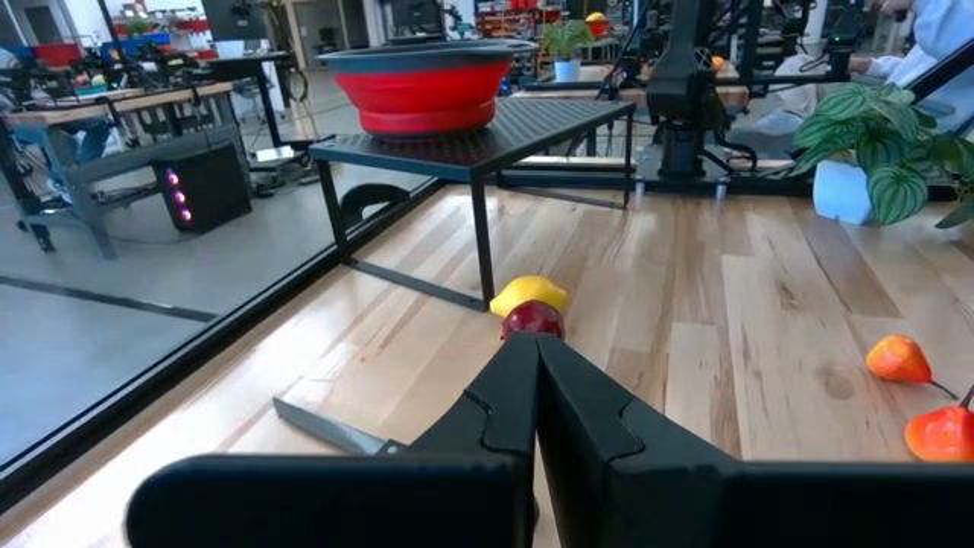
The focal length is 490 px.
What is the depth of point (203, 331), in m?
0.435
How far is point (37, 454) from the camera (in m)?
0.314
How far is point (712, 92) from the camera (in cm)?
65.2
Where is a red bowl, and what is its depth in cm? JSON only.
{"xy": [420, 89], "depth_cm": 43.6}
